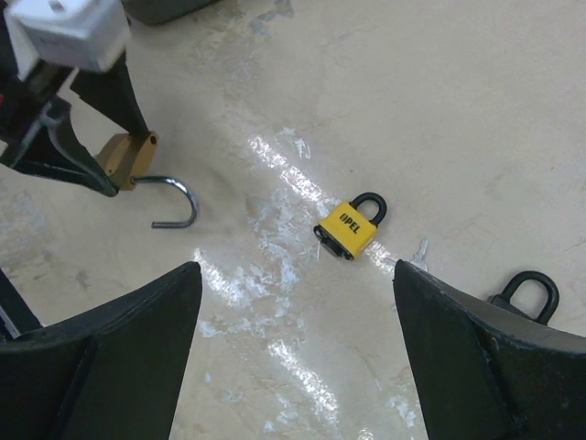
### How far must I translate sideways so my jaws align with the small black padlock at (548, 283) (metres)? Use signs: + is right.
0.214

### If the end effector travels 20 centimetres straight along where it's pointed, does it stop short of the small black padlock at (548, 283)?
no

